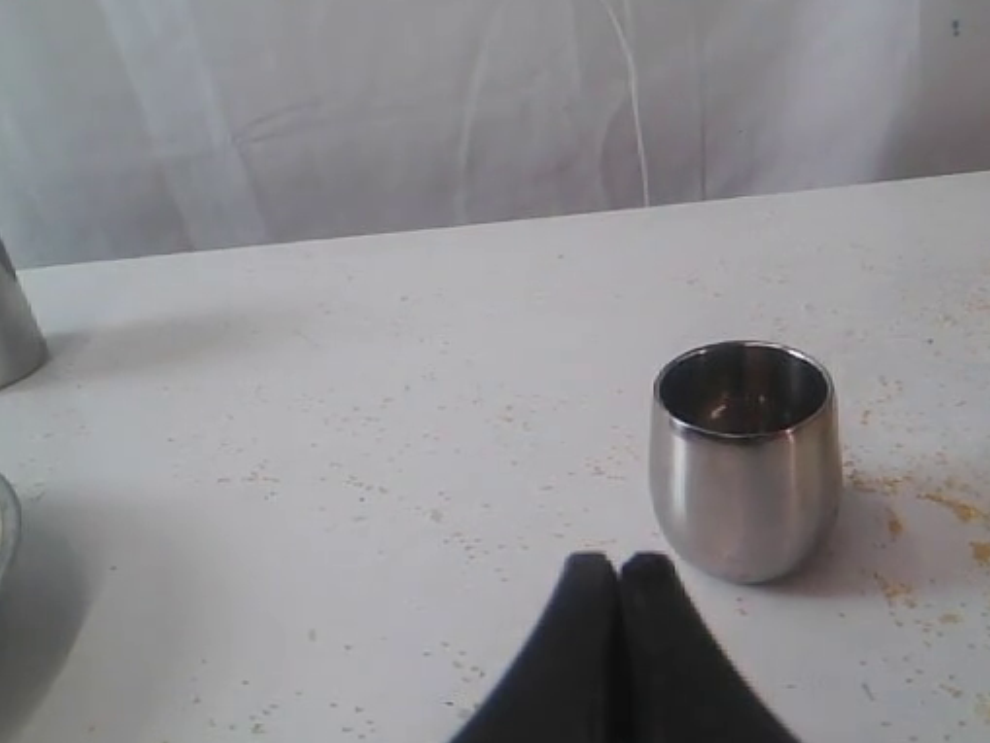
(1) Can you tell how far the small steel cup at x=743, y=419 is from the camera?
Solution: The camera is 39.2 centimeters from the small steel cup at x=743, y=419.
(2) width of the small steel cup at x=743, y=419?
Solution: roughly 7.1 centimeters
